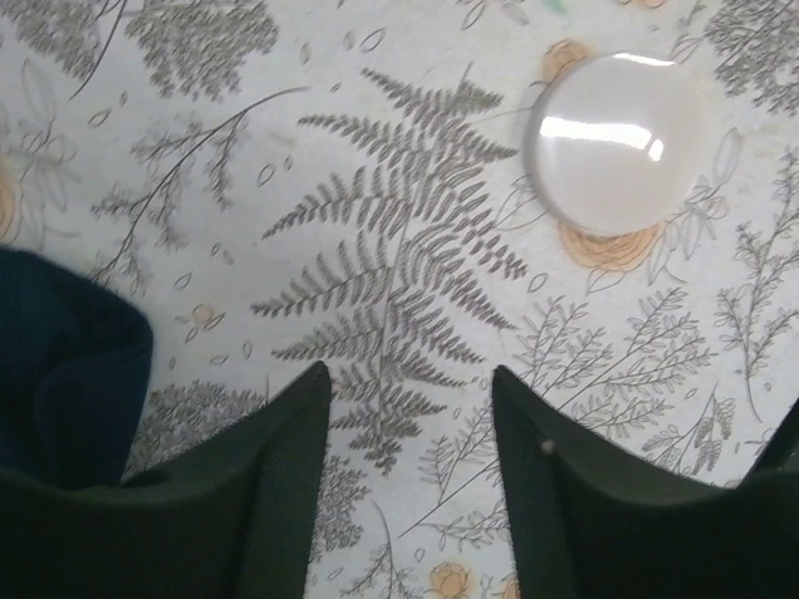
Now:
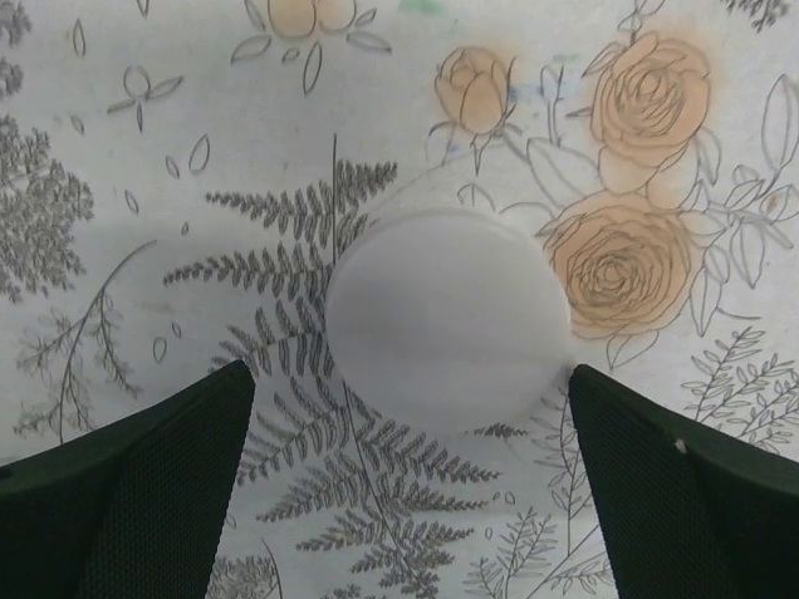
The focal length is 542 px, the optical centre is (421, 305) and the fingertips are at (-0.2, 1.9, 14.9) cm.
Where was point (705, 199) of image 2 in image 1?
[675, 189]
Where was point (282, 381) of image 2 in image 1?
[352, 232]
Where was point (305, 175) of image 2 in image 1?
[440, 81]
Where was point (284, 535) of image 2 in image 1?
[288, 376]
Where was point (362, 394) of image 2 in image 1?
[409, 260]
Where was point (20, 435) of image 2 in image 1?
[95, 214]
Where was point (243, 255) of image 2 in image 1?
[369, 122]
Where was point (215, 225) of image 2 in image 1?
[359, 93]
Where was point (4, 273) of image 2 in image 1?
[169, 69]
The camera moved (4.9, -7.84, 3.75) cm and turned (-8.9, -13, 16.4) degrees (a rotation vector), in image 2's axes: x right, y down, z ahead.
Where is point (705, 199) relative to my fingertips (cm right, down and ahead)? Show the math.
Same point in image 1: (675, 189)
Lens distortion: small
Corrected for the turn = (675, 189) rotated by (8.9, 13, -16.4) degrees = (798, -30)
Parallax in y = -30 - 199 = -229 px
Pixels from centre = -30 - 305 = -335 px
Depth = (focal length · move down - pixels from centre · move ahead) / parallax = (542 · (-7.84) - (-335) · 3.75) / (-229) = (-4249.28 - (-1256.25)) / (-229) = -2993.03 / (-229) = 13.1 cm
Right of the camera = (x - centre x) · depth / focal length = (705 - 421) · 13.1 / 542 = 6.9 cm
Down from the camera = (y - centre y) · depth / focal length = (199 - 305) · 13.1 / 542 = -2.6 cm
From the fingertips = (right, down, depth) - fingertips = (6.9, -2.6, 13.1) - (-0.2, 1.9, 14.9) = (7.1, -4.5, -1.8) cm
Is that point where the fingertips would close? no
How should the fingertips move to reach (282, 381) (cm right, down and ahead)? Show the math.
Same point in image 1: (352, 232)
Lens distortion: small
Corrected for the turn = (352, 232) rotated by (8.9, 13, -16.4) degrees = (443, 151)
Parallax in y = 151 - 381 = -230 px
Pixels from centre = 151 - 305 = -154 px
Depth = (focal length · move down - pixels from centre · move ahead) / parallax = (542 · (-7.84) - (-154) · 3.75) / (-230) = (-4249.28 - (-577.5)) / (-230) = -3671.78 / (-230) = 16.0 cm
Right of the camera = (x - centre x) · depth / focal length = (282 - 421) · 16.0 / 542 = -4.1 cm
Down from the camera = (y - centre y) · depth / focal length = (381 - 305) · 16.0 / 542 = 2.2 cm
From the fingertips = (right, down, depth) - fingertips = (-4.1, 2.2, 16.0) - (-0.2, 1.9, 14.9) = (-3.9, 0.3, 1.1) cm
Is that point where the fingertips would close? maybe
